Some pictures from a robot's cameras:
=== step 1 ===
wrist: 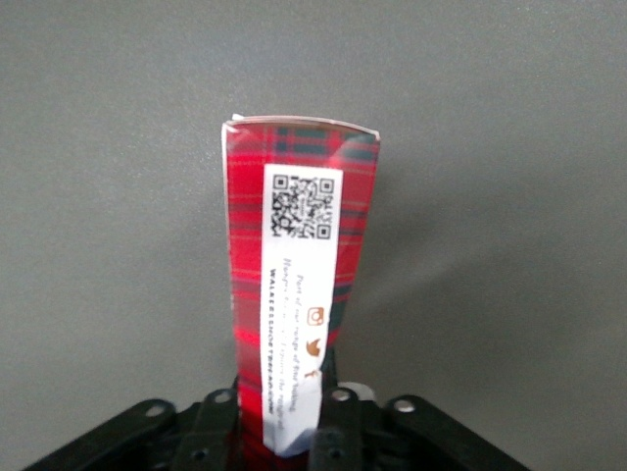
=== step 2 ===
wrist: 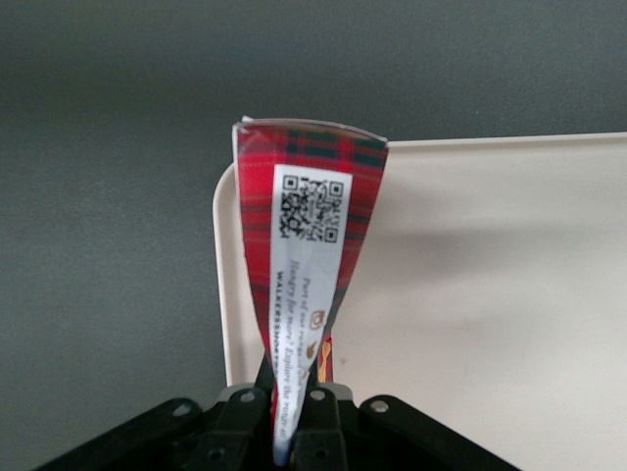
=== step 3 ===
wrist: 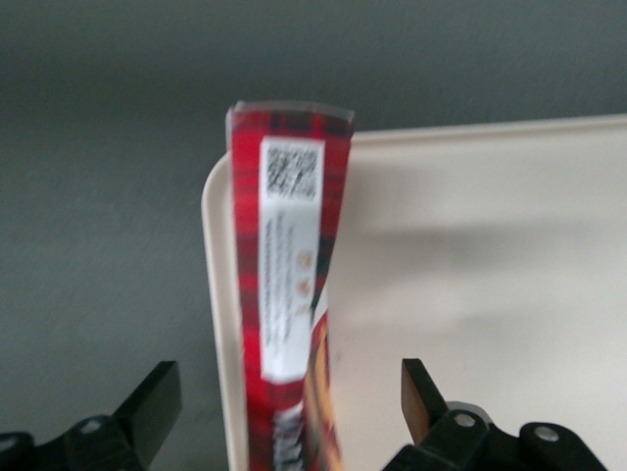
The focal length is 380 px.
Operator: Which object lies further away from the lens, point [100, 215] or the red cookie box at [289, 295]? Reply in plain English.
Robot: The more distant is point [100, 215].
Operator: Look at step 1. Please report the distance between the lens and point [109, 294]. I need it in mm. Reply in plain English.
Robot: 200 mm or so.
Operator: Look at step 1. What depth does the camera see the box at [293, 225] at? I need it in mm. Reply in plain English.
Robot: Close to 102 mm.
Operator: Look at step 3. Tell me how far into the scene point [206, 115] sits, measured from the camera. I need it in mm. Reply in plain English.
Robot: It's about 214 mm away.
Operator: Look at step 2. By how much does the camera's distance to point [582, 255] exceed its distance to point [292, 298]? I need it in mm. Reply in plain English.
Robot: Point [582, 255] sits 150 mm further back.
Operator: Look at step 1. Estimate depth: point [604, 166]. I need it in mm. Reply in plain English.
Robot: Around 188 mm.
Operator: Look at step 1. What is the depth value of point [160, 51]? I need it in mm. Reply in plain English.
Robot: Somewhere near 182 mm.
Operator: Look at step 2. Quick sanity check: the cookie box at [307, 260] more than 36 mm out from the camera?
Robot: yes
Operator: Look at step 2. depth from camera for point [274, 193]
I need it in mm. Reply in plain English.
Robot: Roughly 87 mm from the viewpoint.
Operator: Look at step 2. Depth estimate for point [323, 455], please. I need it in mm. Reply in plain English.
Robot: Depth: 84 mm.
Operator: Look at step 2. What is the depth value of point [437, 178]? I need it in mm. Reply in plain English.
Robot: I'd estimate 230 mm.
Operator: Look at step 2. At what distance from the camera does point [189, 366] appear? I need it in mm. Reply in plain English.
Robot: The depth is 220 mm.
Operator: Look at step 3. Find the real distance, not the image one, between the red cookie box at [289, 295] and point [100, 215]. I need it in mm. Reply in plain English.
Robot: About 152 mm.
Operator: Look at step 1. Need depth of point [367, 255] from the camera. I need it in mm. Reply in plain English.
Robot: Point [367, 255] sits about 197 mm away.
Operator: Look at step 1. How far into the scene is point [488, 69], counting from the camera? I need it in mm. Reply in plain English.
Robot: I'd estimate 182 mm.
